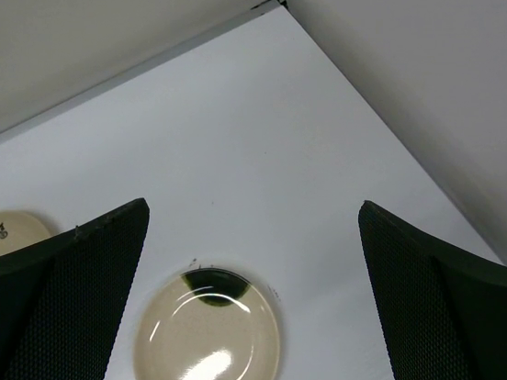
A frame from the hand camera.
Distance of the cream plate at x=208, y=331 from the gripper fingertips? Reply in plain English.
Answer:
Approximately 28.9 cm.
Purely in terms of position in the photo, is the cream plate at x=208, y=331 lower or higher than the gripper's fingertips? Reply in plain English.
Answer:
The cream plate at x=208, y=331 is lower in the photo.
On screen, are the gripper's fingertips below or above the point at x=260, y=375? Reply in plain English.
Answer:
In the image, the gripper's fingertips are above the point at x=260, y=375.
